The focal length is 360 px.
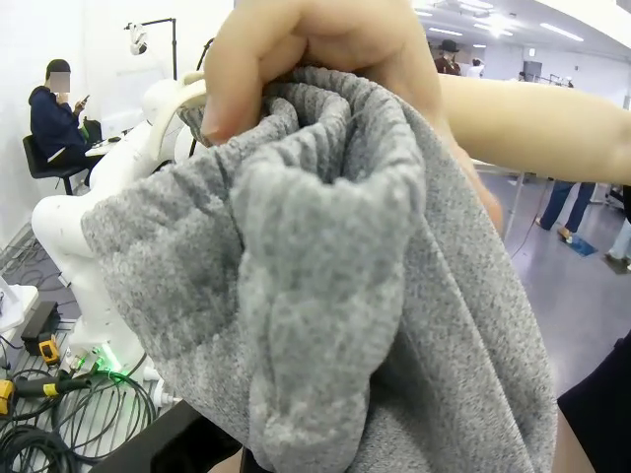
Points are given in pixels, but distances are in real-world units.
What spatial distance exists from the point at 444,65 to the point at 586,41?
2.718m

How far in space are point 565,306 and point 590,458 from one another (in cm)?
203.9

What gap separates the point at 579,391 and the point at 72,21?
4.420m

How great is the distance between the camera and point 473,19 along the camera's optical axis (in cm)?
441.9

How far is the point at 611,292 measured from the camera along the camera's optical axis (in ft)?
6.795

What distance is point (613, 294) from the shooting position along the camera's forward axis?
6.722 ft

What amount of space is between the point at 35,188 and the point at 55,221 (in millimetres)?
3104

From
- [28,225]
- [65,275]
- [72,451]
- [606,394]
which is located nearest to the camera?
[606,394]

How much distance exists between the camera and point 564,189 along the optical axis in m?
2.598

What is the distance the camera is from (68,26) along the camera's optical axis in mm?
2499

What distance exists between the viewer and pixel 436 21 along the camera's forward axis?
4.562m

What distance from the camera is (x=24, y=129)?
2.310 metres

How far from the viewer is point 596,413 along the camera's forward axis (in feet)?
1.248

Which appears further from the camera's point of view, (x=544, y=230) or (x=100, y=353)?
(x=544, y=230)

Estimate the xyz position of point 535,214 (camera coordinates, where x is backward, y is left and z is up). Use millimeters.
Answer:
(-3192, -2266, 309)

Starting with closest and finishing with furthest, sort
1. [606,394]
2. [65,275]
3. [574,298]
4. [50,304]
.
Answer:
[606,394] < [65,275] < [50,304] < [574,298]

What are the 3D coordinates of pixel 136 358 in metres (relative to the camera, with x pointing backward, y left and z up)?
(-0.707, 0.403, -0.257)

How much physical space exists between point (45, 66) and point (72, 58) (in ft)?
1.350

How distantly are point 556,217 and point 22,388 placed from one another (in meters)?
3.681

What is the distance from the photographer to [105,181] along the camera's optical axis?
1.843 feet

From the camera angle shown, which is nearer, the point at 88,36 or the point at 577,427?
the point at 577,427

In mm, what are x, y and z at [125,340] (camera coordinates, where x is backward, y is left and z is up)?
(-689, 417, -211)
